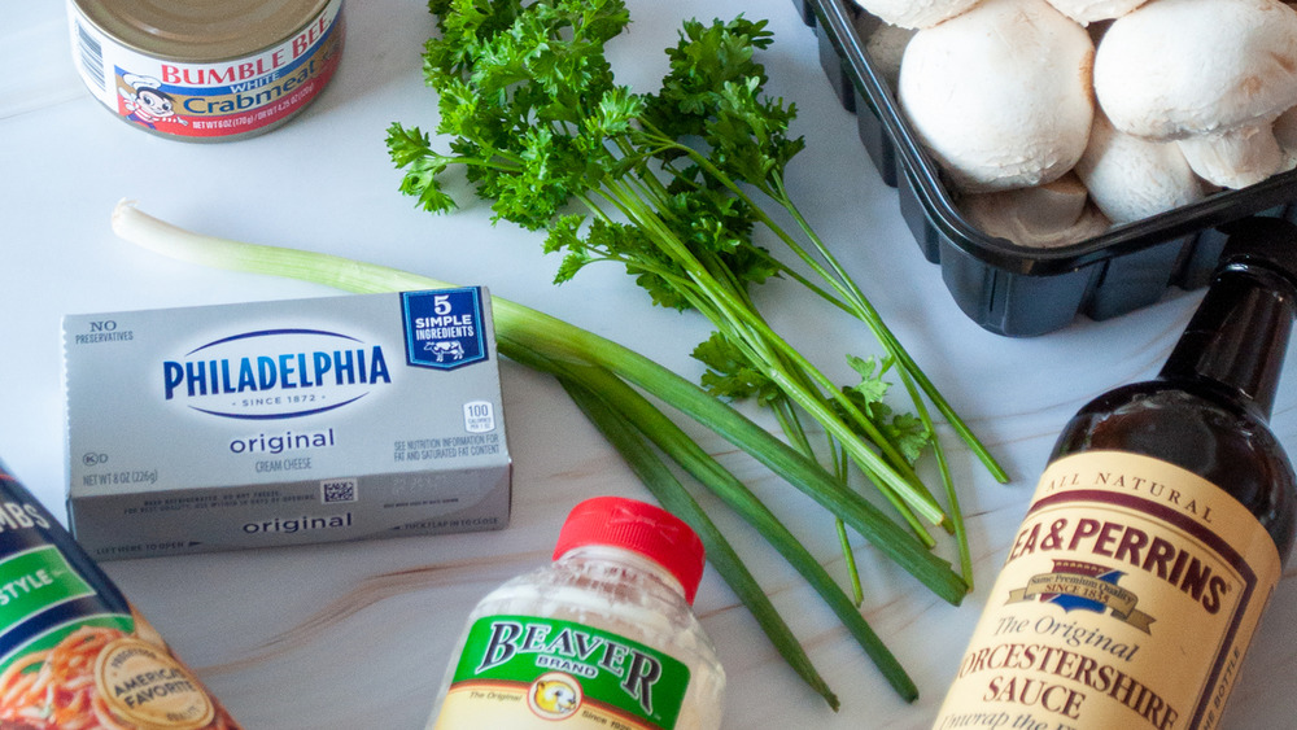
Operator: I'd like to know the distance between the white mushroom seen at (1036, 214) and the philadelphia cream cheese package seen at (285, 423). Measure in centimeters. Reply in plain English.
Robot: The 3D distance between the white mushroom seen at (1036, 214) and the philadelphia cream cheese package seen at (285, 423) comes to 22.0 centimeters.
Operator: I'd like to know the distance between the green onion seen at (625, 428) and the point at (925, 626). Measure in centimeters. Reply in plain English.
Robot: The 3D distance between the green onion seen at (625, 428) and the point at (925, 626) comes to 10.2 centimeters.
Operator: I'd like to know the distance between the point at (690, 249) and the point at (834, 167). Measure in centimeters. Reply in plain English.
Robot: The 3D distance between the point at (690, 249) and the point at (834, 167) comes to 7.0 centimeters.
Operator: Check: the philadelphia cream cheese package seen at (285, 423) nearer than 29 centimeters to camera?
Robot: No
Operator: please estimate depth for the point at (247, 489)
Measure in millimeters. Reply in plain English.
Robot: The point at (247, 489) appears at a camera distance of 506 millimeters.
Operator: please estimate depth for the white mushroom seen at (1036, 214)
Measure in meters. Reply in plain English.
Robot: The distance between the lens and the white mushroom seen at (1036, 214) is 0.549 meters.
